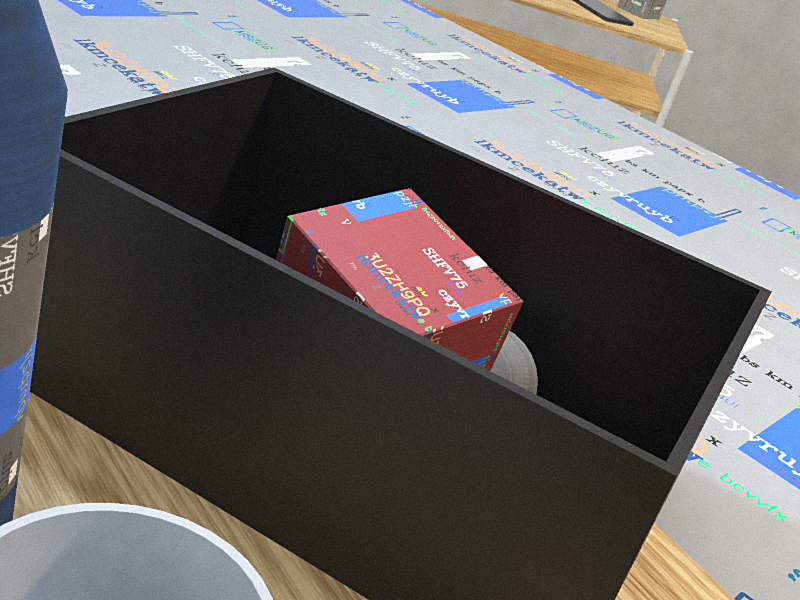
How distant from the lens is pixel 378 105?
0.99 metres

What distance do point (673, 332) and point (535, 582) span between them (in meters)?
0.20

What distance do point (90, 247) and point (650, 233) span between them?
565 millimetres

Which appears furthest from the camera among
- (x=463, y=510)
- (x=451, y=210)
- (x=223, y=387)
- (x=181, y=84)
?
(x=181, y=84)

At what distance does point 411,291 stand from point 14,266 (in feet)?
0.54

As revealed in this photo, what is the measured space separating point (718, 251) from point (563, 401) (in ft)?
1.23

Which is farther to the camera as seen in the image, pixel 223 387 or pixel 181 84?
pixel 181 84

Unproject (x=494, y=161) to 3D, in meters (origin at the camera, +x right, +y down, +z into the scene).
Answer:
(0.084, -0.123, 0.940)

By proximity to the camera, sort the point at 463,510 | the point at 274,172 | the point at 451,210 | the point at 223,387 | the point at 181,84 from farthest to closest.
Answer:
the point at 181,84 → the point at 274,172 → the point at 451,210 → the point at 223,387 → the point at 463,510

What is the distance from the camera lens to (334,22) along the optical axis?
3.931ft

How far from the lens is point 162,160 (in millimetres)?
541

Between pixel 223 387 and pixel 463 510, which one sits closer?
pixel 463 510

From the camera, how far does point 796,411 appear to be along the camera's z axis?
683mm

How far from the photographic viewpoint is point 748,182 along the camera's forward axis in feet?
3.60

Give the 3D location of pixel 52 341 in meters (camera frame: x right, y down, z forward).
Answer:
(-0.155, 0.019, 0.470)

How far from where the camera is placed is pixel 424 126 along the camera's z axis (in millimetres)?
970

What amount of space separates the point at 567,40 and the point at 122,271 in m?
3.42

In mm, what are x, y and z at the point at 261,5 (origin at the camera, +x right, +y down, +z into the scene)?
(-154, -328, 1176)

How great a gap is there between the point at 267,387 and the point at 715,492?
0.921 ft

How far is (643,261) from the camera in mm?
538

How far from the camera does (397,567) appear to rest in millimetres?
420

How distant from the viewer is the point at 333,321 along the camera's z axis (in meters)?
0.40
